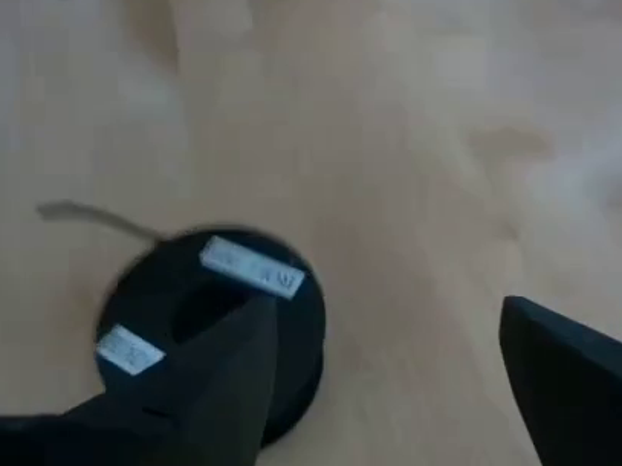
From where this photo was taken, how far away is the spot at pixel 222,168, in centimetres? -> 23.4 centimetres
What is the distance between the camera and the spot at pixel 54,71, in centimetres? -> 27.4 centimetres
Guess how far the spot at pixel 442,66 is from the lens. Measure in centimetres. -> 28.1 centimetres
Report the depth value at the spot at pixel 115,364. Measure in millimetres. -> 146 millimetres
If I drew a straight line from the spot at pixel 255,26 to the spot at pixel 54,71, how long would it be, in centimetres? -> 11.5 centimetres
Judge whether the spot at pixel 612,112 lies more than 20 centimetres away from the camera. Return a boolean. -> True
